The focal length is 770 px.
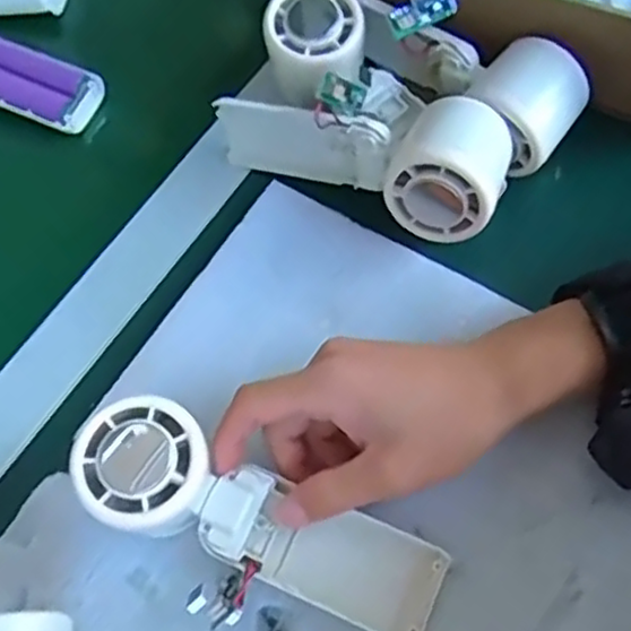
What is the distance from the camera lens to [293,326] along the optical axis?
15.80 inches

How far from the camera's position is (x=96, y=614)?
0.358m

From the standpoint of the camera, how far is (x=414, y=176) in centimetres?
37.2

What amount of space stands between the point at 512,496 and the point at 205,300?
0.610ft

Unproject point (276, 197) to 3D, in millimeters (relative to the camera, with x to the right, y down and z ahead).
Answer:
(-21, -67, 434)

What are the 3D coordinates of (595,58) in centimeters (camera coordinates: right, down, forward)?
(15.5, -14.2, 41.3)

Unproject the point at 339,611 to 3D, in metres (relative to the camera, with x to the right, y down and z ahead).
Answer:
(0.011, 0.126, 0.329)

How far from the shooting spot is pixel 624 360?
0.325m

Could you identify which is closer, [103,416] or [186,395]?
[103,416]

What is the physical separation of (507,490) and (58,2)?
43.0cm

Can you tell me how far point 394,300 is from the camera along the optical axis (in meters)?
0.402

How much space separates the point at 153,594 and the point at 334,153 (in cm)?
24.3

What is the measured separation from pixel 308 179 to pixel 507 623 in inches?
9.98

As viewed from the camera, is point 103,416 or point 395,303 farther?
point 395,303

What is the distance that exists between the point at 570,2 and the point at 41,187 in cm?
65.1

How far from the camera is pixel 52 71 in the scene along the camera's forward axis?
19.21 inches

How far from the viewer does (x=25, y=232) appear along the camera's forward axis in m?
0.889

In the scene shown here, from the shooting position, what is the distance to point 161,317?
41.3 centimetres

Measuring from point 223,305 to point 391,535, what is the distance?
15.0 centimetres

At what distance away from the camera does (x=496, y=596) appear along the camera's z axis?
337 millimetres
